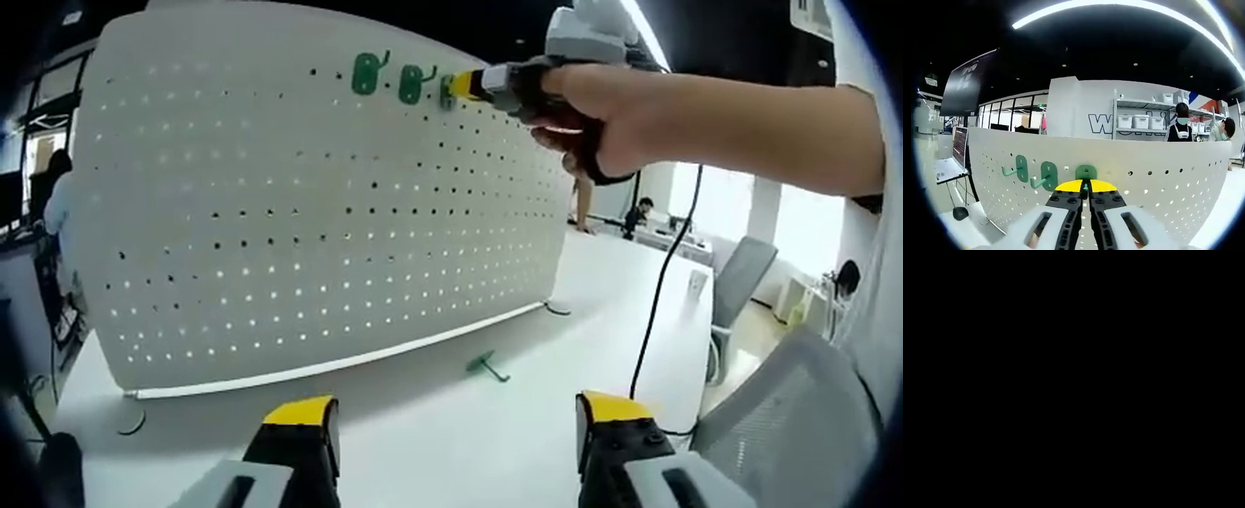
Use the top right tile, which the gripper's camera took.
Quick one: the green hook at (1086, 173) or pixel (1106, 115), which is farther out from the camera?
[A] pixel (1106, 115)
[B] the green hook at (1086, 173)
A
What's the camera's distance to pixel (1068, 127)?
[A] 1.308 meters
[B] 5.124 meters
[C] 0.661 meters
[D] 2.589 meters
D
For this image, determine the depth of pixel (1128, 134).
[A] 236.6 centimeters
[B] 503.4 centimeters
A
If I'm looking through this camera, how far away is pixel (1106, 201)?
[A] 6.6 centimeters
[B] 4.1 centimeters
A
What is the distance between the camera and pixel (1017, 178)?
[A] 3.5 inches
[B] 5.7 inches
B
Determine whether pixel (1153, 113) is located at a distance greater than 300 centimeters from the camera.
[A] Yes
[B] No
B
